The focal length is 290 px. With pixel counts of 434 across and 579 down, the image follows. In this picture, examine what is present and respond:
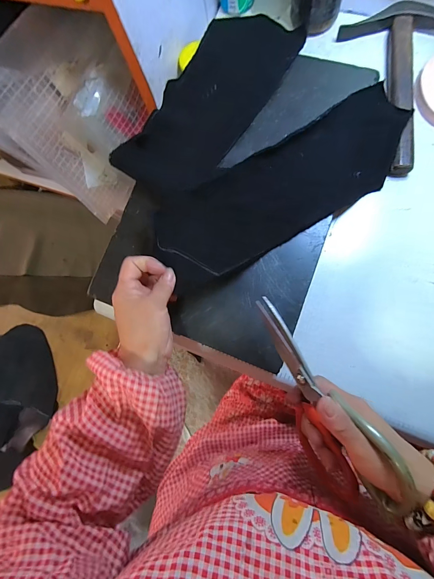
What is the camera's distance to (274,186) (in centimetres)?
35.1

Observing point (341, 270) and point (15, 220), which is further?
point (15, 220)

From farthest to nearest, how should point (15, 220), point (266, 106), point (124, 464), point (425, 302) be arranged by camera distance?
1. point (15, 220)
2. point (266, 106)
3. point (425, 302)
4. point (124, 464)

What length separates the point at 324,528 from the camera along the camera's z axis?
20.5cm

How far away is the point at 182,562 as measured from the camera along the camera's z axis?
17.3cm

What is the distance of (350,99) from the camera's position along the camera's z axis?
34.8 centimetres

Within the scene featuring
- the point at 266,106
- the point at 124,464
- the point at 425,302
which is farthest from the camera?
the point at 266,106

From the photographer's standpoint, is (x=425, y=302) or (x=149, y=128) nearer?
(x=425, y=302)

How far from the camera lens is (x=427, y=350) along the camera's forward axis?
331 millimetres

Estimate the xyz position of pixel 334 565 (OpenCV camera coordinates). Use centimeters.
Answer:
(7.6, 17.7, 18.6)

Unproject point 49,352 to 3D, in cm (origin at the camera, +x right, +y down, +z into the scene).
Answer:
(-36.4, 13.7, 62.8)

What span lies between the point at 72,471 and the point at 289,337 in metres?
0.226

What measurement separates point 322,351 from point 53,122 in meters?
0.440

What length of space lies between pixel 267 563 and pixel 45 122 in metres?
0.487

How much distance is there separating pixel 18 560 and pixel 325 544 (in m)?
0.222

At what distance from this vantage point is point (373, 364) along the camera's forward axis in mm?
338

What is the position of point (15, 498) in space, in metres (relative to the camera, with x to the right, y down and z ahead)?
(-0.172, 0.177, 0.246)

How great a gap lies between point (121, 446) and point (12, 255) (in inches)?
24.91

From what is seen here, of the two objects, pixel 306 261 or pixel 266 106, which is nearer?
pixel 306 261

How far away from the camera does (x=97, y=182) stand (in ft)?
1.469

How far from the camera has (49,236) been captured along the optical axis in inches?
26.68

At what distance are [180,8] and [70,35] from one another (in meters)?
0.141

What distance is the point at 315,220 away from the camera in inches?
13.59
